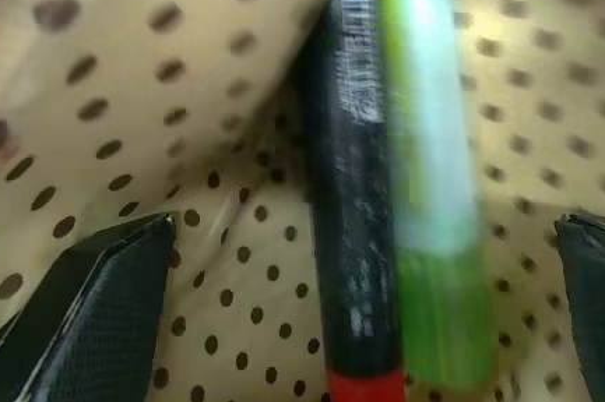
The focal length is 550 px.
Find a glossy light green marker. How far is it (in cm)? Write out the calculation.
Position in the image: (446, 302)
Edge pixels: (392, 134), (464, 129)
Span in pixels = √((464 - 392)² + (134 - 129)²) = 72 px
Actual span ≈ 1.7 cm
Depth = focal length × actual span / span in pixels = 550 × 1.7 / 72 = 13.0 cm
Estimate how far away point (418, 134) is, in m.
0.120
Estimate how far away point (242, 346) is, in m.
0.120
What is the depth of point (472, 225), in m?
0.125
